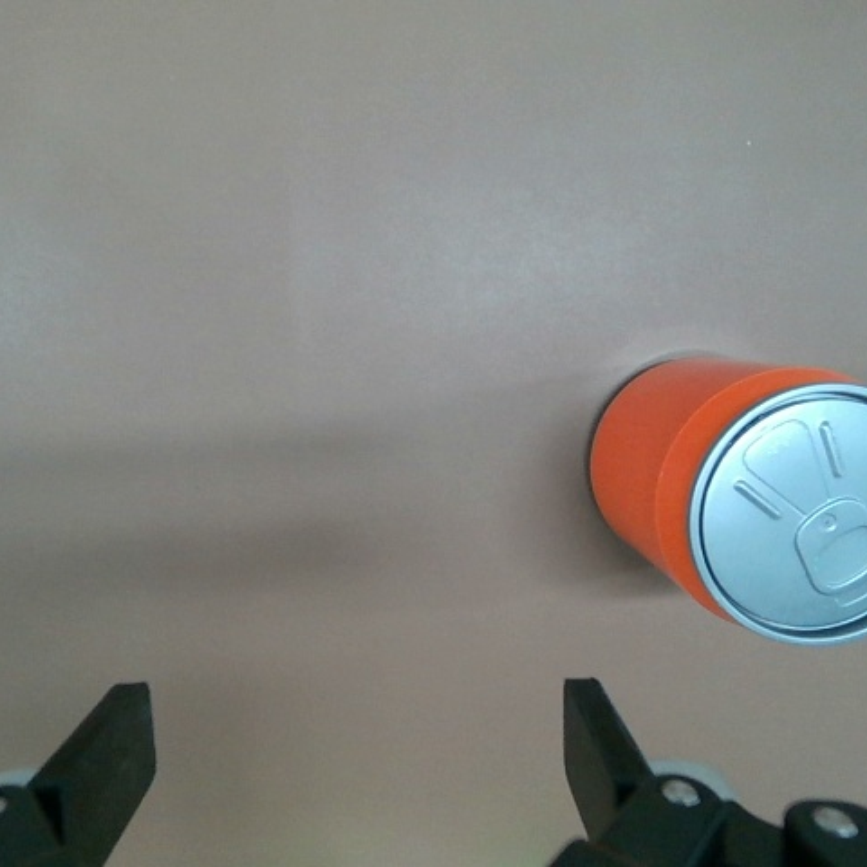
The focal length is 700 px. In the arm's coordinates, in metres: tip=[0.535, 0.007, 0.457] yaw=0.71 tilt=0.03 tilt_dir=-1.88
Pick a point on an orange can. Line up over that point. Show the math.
Orange can: pixel (788, 492)
Where the gripper would land: (401, 434)
Error right in the picture: about 0.247 m
Error up in the picture: about -0.015 m
Picture right, in the arm's axes = (cos(yaw), sin(yaw)) = (cos(0.71), sin(0.71)) = (0.758, 0.652)
Picture up, in the arm's axes = (-sin(yaw), cos(yaw)) = (-0.652, 0.758)
Move = error right * picture right + error up * picture up = 0.247 * (0.758, 0.652) + (-0.015) * (-0.652, 0.758) = (0.197, 0.150) m
Target = tip + move = (0.535, 0.007) + (0.197, 0.150) = (0.732, 0.157) m
Length of the move = sqrt(0.197^2 + 0.150^2) = 0.248 m
Lined up before moving (within 0.02 m)? 0.248 >= 0.02, so no
